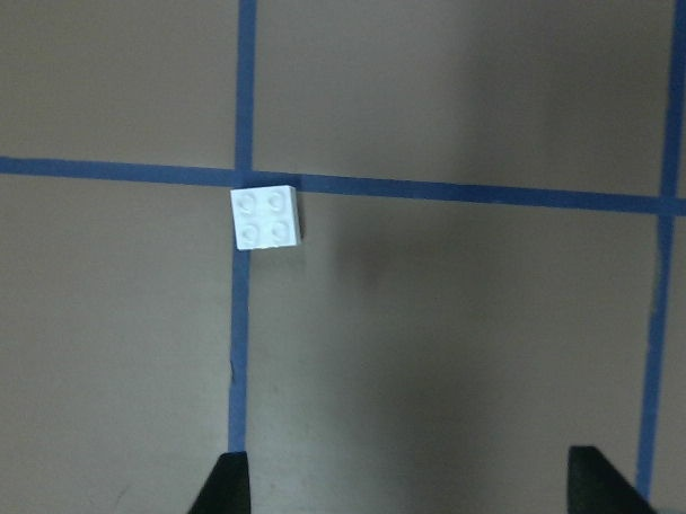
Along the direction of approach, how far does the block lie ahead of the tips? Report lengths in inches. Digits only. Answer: 5.0
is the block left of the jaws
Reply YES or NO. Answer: YES
